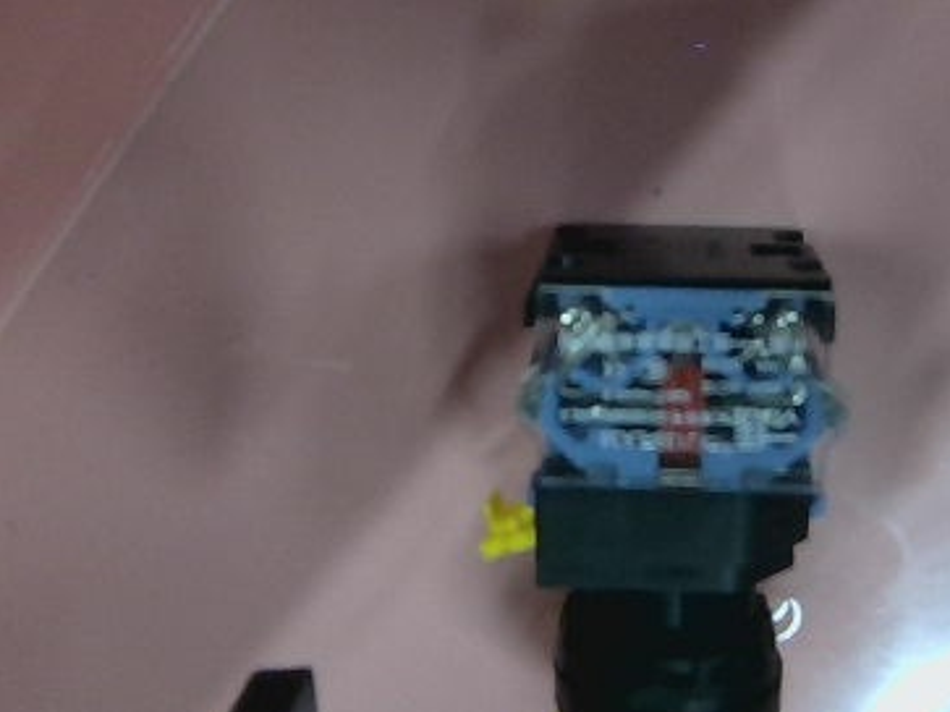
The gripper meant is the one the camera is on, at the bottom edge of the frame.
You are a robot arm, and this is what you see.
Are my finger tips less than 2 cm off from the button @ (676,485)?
no
